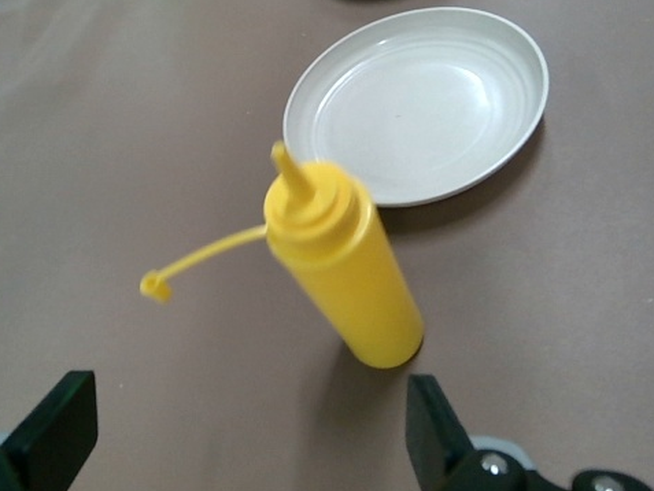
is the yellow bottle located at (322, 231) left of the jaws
no

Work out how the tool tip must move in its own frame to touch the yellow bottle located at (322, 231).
right 0.9 inches, up 1.6 inches, forward 1.9 inches

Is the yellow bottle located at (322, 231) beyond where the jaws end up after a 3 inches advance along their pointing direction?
no

